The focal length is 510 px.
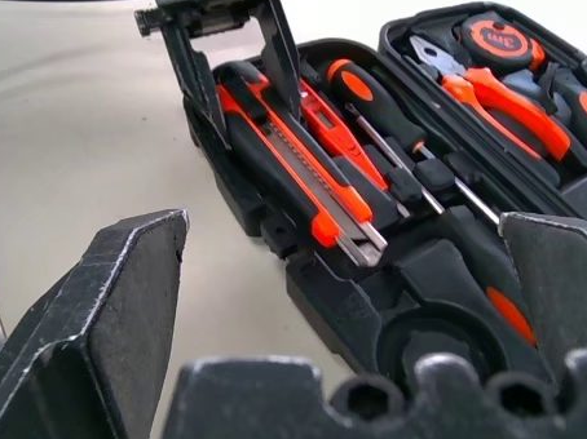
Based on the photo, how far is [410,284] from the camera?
0.753 feet

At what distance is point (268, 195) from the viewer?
0.255m

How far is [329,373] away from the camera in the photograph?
21.7 centimetres

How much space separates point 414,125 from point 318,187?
8.2 centimetres

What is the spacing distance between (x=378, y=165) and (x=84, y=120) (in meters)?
0.172

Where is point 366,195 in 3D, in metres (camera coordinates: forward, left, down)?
(0.258, -0.037, -0.012)

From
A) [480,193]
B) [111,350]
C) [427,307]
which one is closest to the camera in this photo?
[111,350]

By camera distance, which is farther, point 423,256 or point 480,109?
point 480,109

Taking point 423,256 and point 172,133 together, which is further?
point 172,133

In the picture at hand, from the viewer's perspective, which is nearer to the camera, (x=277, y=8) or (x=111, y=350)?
(x=111, y=350)

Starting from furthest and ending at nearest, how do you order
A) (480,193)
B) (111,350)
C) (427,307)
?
1. (480,193)
2. (427,307)
3. (111,350)

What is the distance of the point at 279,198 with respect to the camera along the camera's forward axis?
0.824 ft

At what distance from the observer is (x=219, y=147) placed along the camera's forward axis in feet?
0.894

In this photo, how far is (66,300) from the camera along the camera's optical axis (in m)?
0.064

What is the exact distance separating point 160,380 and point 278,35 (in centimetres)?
22.7

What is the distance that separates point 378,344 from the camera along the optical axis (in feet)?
0.698

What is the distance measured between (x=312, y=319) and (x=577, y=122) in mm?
219

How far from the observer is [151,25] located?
0.833ft

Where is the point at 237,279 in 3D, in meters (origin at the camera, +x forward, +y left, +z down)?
(0.241, 0.026, 0.028)

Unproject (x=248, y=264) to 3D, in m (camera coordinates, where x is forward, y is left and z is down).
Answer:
(0.247, 0.021, 0.021)

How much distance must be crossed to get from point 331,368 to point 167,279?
142mm

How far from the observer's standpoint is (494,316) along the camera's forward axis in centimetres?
22.4
